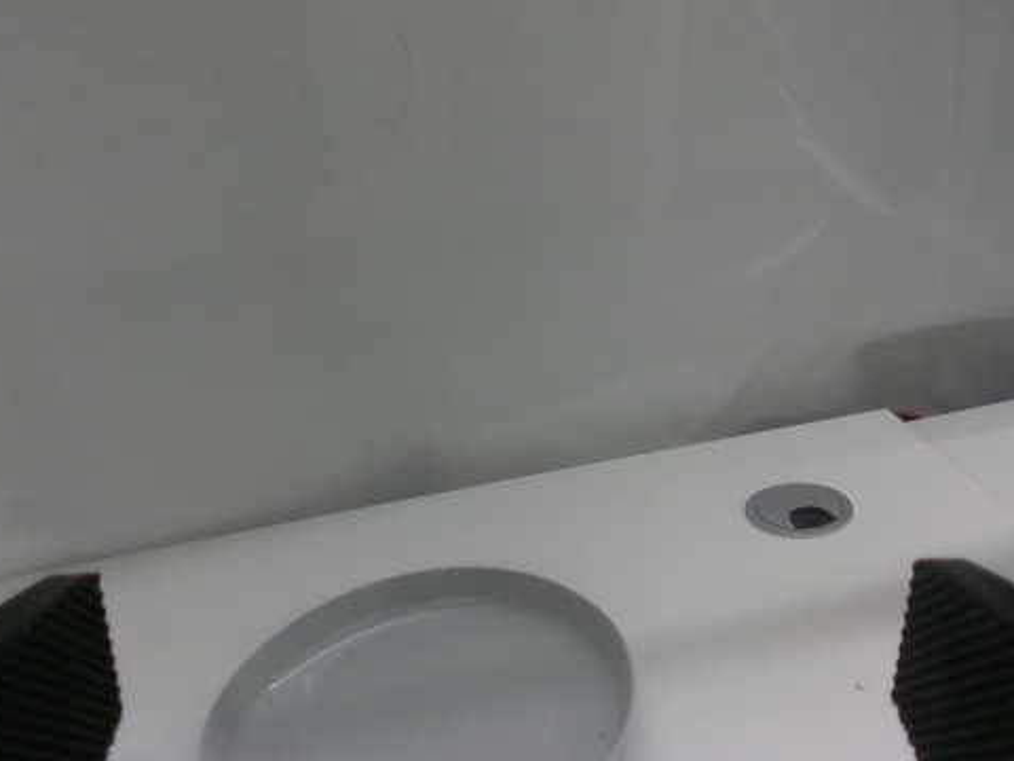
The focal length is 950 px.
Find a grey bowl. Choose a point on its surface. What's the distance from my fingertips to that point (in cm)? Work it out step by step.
Where the fingertips would meet: pixel (520, 643), depth ≈ 11.9 cm
Grey bowl: pixel (423, 666), depth ≈ 45.7 cm
Ahead = object depth − fingertip depth = 45.7 − 11.9 = 33.8 cm
Right of the fingertips ≈ -2.5 cm
Down from the fingertips ≈ 10.2 cm
Distance = √(ahead² + right² + down²) = √(33.8² + (-2.5)² + 10.2²) = 35.4 cm
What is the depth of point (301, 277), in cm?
57.8
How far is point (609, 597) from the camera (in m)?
0.486
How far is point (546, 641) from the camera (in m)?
0.460
